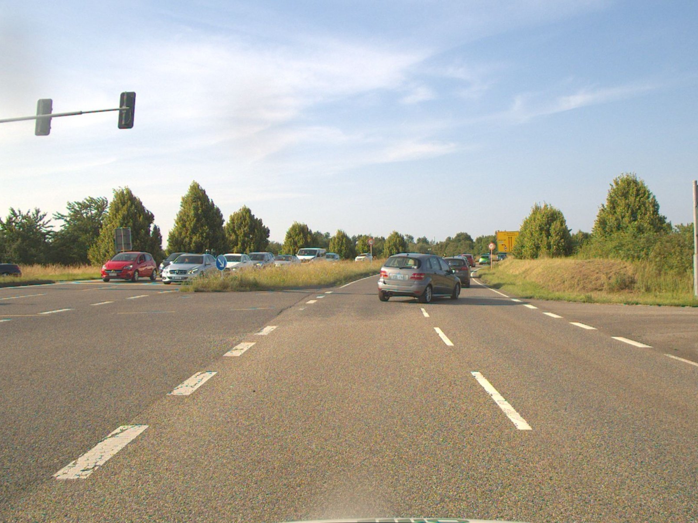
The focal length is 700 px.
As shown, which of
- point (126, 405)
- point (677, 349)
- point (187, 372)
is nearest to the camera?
point (126, 405)

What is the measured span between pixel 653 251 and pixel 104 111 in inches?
934

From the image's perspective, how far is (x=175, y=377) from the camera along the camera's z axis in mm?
8772

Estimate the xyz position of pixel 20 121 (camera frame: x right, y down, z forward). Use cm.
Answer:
(-1313, -532, 2863)

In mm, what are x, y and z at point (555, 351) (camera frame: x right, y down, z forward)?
(3382, 1418, 11440)

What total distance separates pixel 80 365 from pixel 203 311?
898cm

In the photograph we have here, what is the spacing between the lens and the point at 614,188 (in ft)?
149

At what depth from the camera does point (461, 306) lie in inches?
868

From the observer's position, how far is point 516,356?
1097 cm

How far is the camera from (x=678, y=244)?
3106cm

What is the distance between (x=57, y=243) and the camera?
7924cm

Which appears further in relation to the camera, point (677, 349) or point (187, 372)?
point (677, 349)

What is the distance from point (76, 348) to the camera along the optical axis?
1145cm

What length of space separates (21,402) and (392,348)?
6.06 metres

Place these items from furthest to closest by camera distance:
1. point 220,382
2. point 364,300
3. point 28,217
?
point 28,217 > point 364,300 > point 220,382

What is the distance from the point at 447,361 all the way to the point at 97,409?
5.09m

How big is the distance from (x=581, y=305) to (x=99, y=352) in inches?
649

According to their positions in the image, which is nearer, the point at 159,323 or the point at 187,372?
the point at 187,372

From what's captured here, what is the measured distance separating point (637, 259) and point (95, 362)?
2662cm

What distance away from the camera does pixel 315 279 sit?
32944 millimetres

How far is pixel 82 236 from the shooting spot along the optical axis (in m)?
78.5

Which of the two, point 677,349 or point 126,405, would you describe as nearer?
point 126,405

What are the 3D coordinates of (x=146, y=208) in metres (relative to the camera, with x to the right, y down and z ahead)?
(-19.59, -4.85, 68.91)
